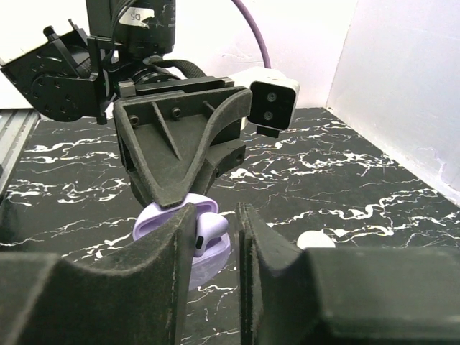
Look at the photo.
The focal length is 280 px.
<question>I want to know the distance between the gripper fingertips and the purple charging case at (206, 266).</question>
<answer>3.2 cm</answer>
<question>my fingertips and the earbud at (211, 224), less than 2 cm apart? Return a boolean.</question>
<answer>True</answer>
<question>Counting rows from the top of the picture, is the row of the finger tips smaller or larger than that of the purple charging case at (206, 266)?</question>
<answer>Smaller</answer>
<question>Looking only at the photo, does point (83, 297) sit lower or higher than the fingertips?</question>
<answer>Lower</answer>
